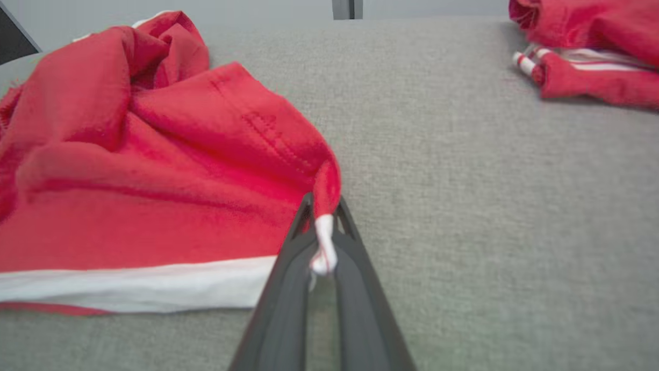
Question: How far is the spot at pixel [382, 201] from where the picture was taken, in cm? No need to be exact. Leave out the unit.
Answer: 12

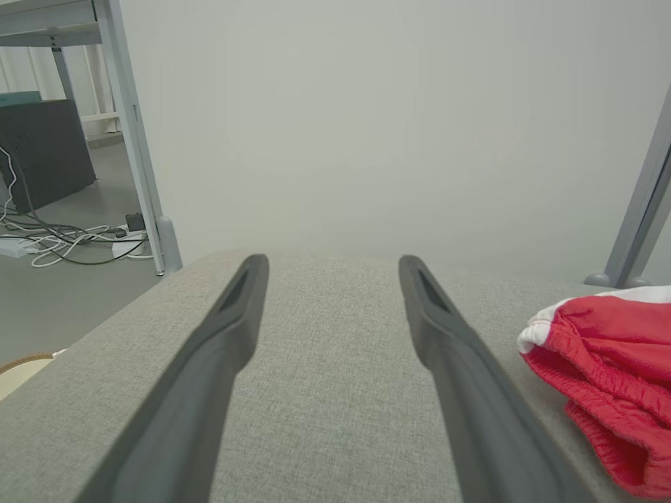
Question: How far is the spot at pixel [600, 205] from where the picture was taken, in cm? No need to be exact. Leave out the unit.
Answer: 57

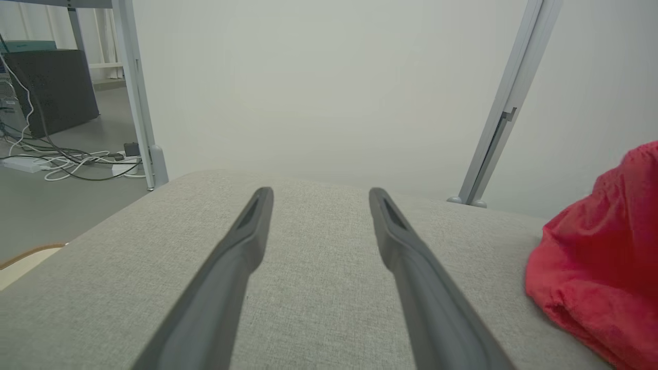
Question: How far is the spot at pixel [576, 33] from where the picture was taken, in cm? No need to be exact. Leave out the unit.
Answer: 52

